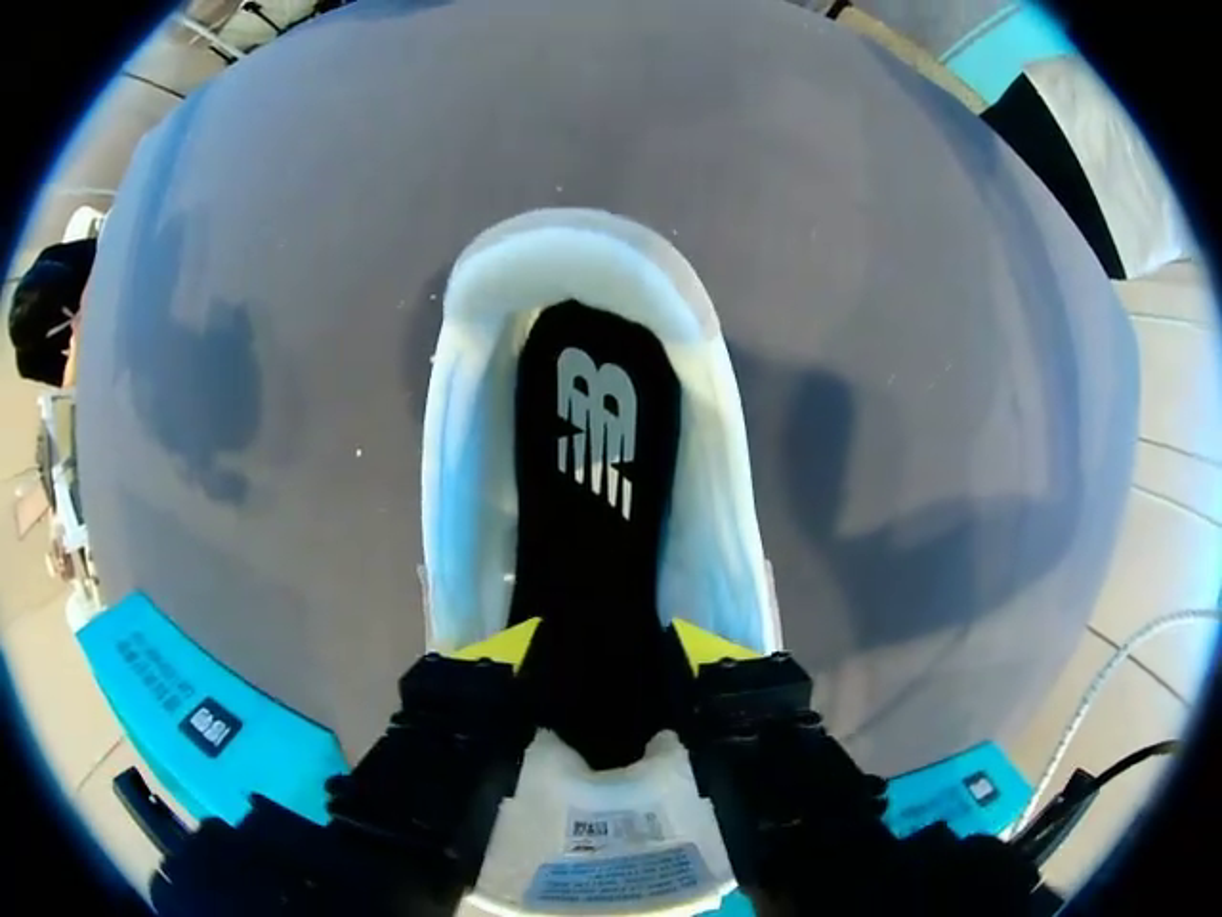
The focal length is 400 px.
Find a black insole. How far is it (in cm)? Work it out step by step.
Position in the image: (596, 405)
Edges: (518, 534), (661, 537)
Span in pixels = √((661 − 518)² + (537 − 534)²) = 143 px
Physical span ≈ 5.3 cm
Depth = focal length × physical span ÷ span in pixels = 400 × 5.3 ÷ 143 = 14.8 cm
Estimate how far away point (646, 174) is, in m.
0.16
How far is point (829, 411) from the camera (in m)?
0.18
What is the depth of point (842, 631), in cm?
20.2
